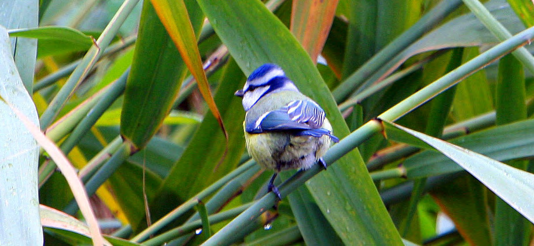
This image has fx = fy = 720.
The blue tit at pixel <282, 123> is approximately 52 millimeters in width.
